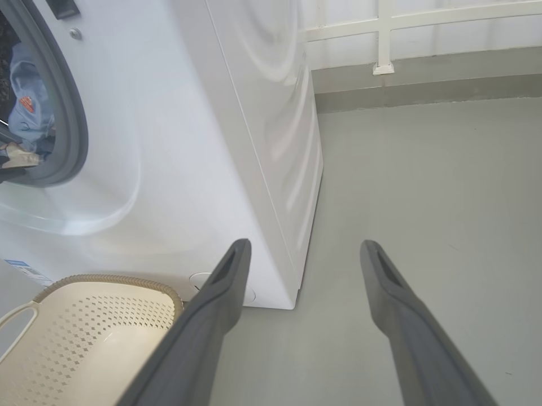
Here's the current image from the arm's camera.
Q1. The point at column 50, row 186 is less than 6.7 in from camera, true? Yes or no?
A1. No

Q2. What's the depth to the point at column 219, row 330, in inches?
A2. It's 3.0 in away.

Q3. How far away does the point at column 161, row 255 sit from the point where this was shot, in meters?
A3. It's roughly 0.420 m from the lens.

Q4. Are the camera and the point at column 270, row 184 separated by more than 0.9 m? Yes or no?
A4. No

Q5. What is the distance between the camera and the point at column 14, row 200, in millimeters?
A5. Somewhere near 444 mm.

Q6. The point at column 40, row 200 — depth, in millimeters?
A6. Its depth is about 431 mm.

